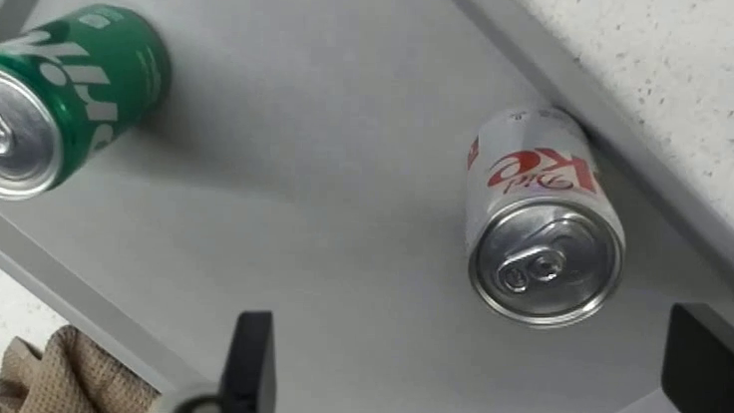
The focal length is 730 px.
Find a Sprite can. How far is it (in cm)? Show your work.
Location: (45, 96)
Edge pixels: (15, 38), (88, 158)
Size in pixels = √((88 - 15)² + (158 - 38)²) = 140 px
Real size ≈ 5.1 cm
Depth = focal length · real size / size in pixels = 730 · 5.1 / 140 = 26.6 cm
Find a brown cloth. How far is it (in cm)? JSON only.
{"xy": [72, 385], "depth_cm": 42.4}
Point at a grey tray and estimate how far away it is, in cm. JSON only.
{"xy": [275, 204], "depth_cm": 38.1}
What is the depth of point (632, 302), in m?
0.368
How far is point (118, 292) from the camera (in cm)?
42.9
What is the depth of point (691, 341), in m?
0.150
